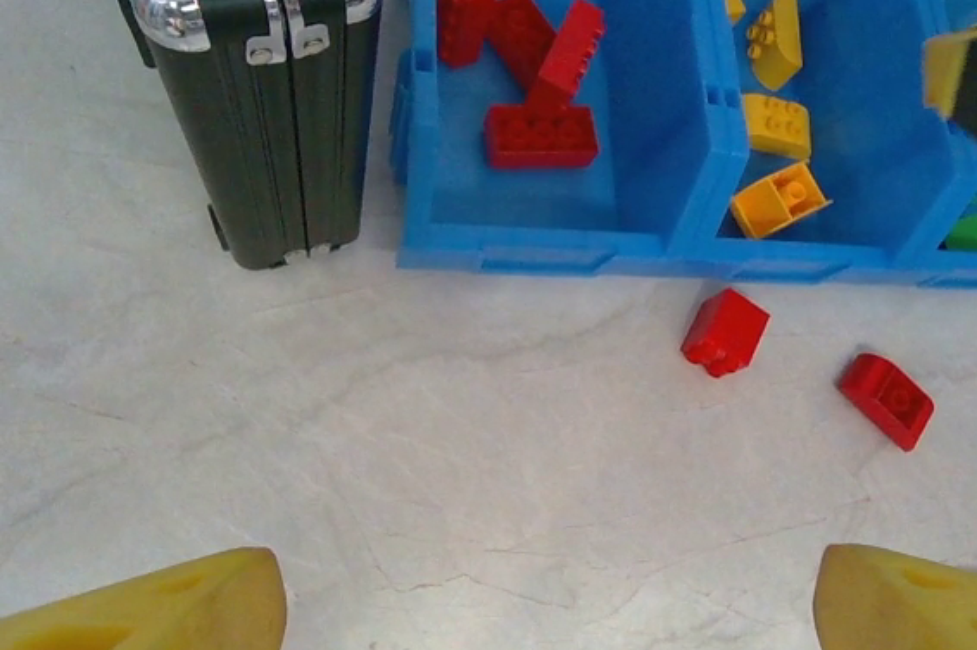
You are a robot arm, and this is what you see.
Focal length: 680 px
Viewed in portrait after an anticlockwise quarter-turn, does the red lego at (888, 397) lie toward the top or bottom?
top

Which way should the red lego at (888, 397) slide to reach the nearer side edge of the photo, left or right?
right

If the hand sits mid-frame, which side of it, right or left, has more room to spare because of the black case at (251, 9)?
right

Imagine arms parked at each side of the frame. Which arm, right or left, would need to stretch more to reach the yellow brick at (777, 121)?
left

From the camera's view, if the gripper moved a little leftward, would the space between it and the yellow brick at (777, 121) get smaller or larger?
larger

